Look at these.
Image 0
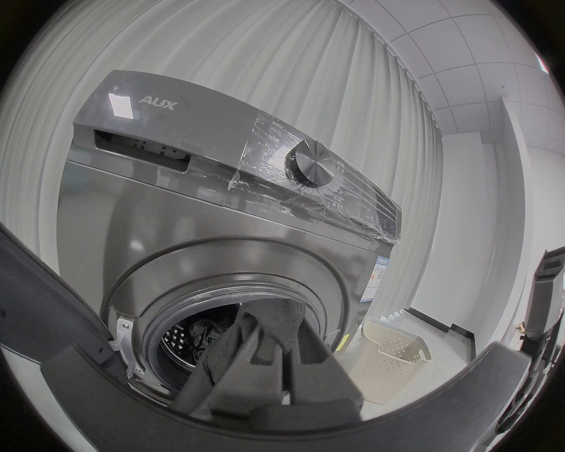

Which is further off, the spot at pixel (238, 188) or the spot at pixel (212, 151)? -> The spot at pixel (238, 188) lies farther out.
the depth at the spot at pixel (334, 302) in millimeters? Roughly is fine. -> 266 mm or so.
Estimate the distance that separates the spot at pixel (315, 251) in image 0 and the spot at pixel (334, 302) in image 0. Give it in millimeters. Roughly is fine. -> roughly 135 mm
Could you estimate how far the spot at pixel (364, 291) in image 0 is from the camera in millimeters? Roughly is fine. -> 294 mm.
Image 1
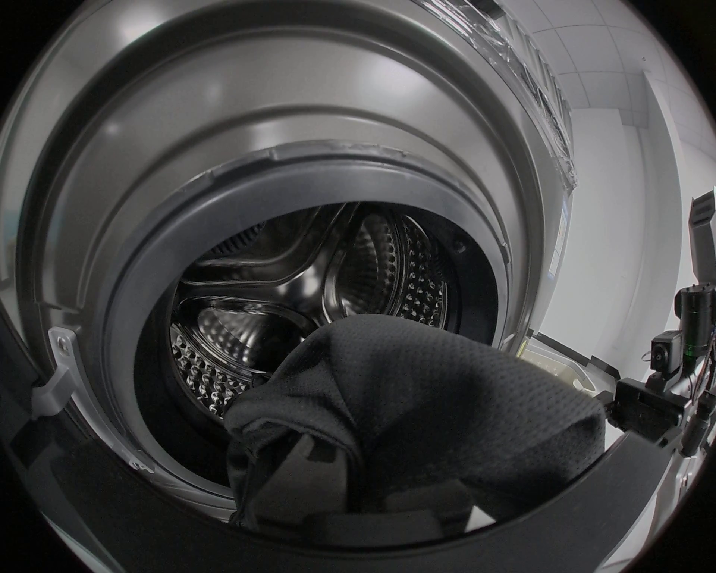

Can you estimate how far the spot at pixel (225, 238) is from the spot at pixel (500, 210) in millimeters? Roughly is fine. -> About 169 mm.
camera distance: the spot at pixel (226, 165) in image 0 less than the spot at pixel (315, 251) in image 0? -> Yes
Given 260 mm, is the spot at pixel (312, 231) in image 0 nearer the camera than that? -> Yes
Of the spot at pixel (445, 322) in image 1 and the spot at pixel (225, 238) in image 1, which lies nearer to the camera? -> The spot at pixel (225, 238) in image 1 is closer.
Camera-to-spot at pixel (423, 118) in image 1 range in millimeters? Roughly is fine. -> Approximately 74 mm.
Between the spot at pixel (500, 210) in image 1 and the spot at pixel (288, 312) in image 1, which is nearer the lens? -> The spot at pixel (500, 210) in image 1 sits closer.
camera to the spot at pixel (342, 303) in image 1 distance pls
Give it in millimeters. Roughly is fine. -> Roughly 411 mm.
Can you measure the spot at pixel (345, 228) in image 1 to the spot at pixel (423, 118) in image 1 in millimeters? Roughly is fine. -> It's about 308 mm.
